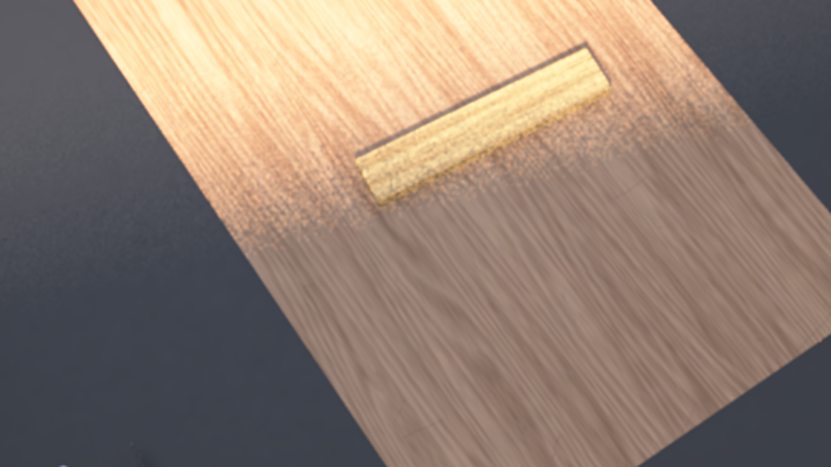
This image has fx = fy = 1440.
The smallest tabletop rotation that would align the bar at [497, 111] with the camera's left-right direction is 28°.
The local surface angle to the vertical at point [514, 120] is 90°.
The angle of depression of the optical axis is 69°.
